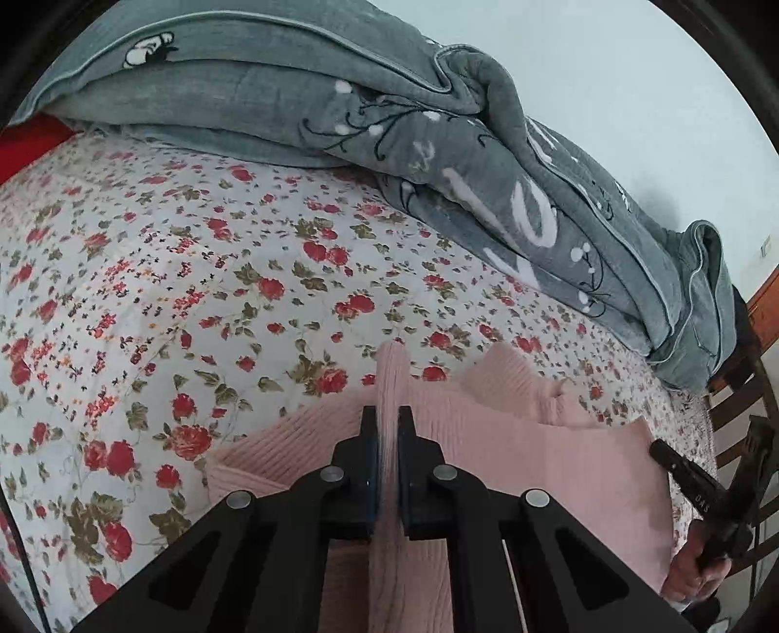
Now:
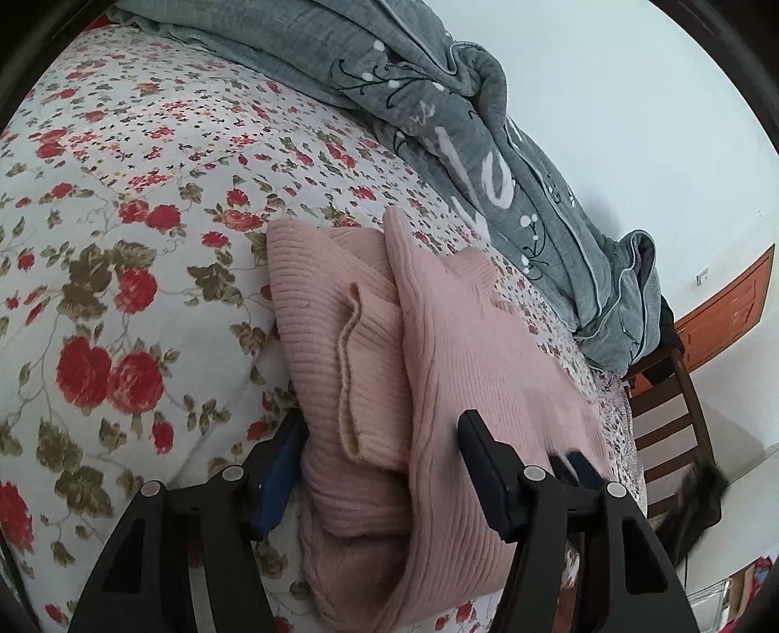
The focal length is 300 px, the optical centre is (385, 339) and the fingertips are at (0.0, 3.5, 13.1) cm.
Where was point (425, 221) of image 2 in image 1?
[447, 307]
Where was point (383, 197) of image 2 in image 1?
[387, 296]
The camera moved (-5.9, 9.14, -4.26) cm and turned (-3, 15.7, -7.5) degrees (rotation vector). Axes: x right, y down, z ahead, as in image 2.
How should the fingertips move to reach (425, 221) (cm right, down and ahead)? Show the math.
Match in image 1: (447, 307)
Lens distortion: too large to triangulate
Estimated depth ≈ 31.9 cm
Right of the camera ≈ 4.6 cm
Down from the camera ≈ -13.3 cm
From the fingertips = (right, down, depth) - fingertips = (4.6, -13.3, 31.9) - (0.0, 3.5, 13.1) = (4.6, -16.8, 18.8) cm
Is that point where the fingertips would close? no
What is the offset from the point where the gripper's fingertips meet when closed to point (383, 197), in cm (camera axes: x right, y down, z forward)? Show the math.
Match in image 1: (387, 296)
Lens distortion: too large to triangulate
Estimated depth ≈ 27.9 cm
Right of the camera ≈ -0.1 cm
Down from the camera ≈ -14.2 cm
From the fingertips = (right, down, depth) - fingertips = (-0.1, -14.2, 27.9) - (0.0, 3.5, 13.1) = (-0.1, -17.7, 14.8) cm
Is that point where the fingertips would close? no
